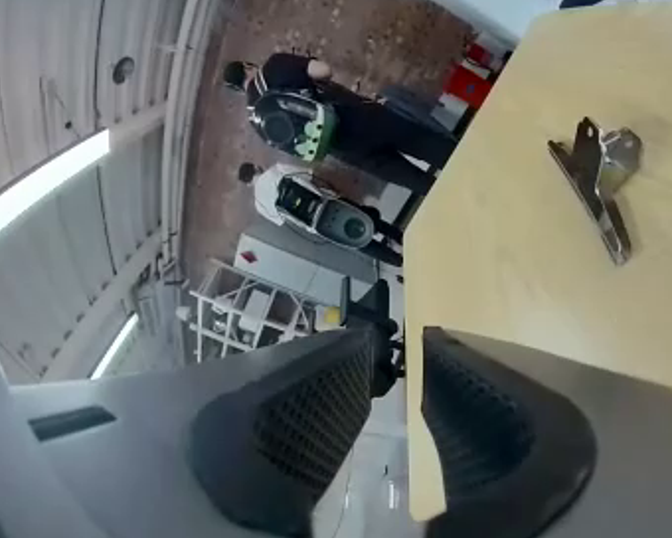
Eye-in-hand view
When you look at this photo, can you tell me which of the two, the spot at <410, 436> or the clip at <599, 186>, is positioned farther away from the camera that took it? The spot at <410, 436>.
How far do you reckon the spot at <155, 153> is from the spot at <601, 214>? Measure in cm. 408.8 centimeters.
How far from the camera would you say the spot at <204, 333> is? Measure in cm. 473.4 centimeters.
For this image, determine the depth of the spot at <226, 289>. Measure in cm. 474.9 centimeters.
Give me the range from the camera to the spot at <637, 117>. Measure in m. 0.165 meters.
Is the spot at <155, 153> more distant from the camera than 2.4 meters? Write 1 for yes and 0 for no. 1
